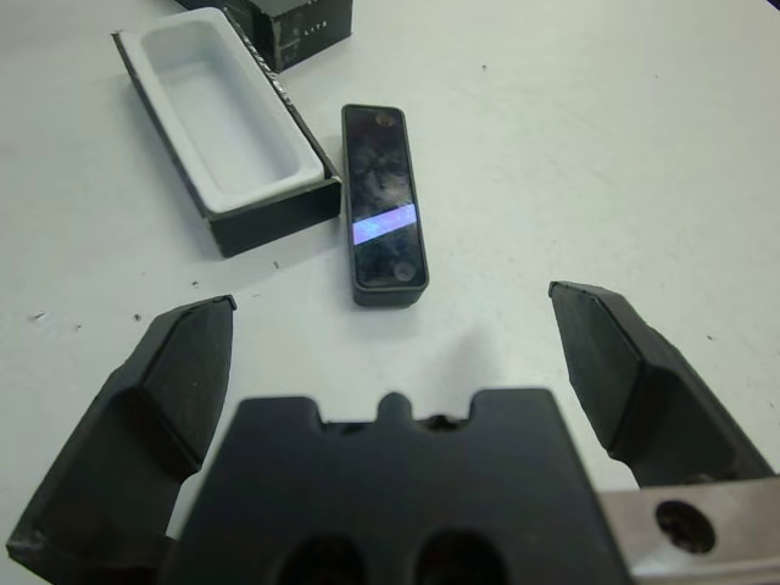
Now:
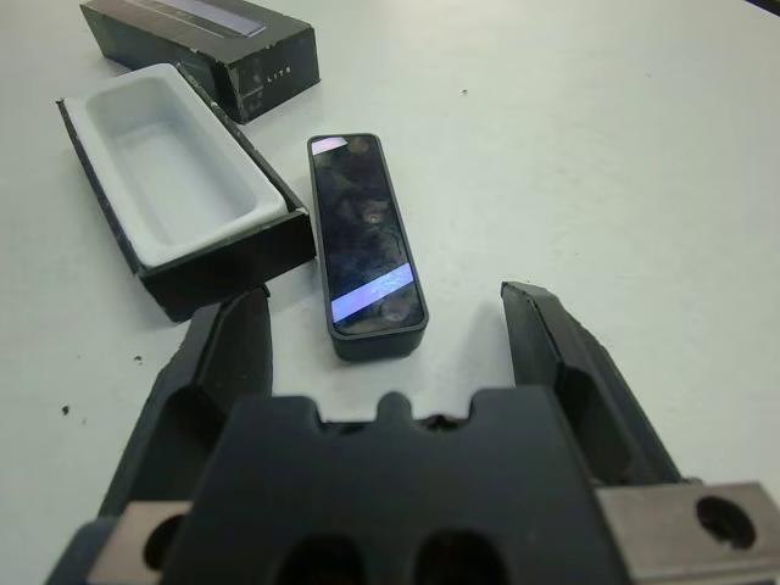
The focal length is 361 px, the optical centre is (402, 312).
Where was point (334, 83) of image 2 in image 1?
[364, 40]
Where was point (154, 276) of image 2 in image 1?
[219, 220]
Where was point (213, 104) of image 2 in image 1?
[260, 59]
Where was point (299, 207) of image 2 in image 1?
[334, 175]
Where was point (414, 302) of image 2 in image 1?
[419, 267]
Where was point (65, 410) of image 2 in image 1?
[136, 317]
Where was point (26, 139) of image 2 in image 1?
[67, 57]
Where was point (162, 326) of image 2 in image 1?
[213, 259]
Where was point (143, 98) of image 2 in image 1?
[191, 38]
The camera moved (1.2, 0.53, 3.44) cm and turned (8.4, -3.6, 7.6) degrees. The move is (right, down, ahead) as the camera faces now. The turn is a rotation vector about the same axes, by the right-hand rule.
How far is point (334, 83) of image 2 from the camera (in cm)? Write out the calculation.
Same point in image 1: (364, 40)
Lens distortion: small
Corrected for the turn = (364, 40) rotated by (-8.4, 3.6, -7.6) degrees = (360, 122)
Parallax in y = 122 - 83 = 39 px
Pixels from centre = 122 - 312 = -190 px
Depth = (focal length · move down - pixels from centre · move ahead) / parallax = (361 · 0.53 - (-190) · 3.44) / 39 = (191.33 - (-653.6)) / 39 = 844.93 / 39 = 21.7 cm
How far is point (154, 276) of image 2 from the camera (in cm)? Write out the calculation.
Same point in image 1: (219, 220)
Lens distortion: small
Corrected for the turn = (219, 220) rotated by (-8.4, 3.6, -7.6) degrees = (244, 298)
Parallax in x = 244 - 154 = 90 px
Pixels from centre = 244 - 402 = -158 px
Depth = (focal length · move right - pixels from centre · move ahead) / parallax = (361 · 1.2 - (-158) · 3.44) / 90 = (433.2 - (-543.52)) / 90 = 976.72 / 90 = 10.9 cm
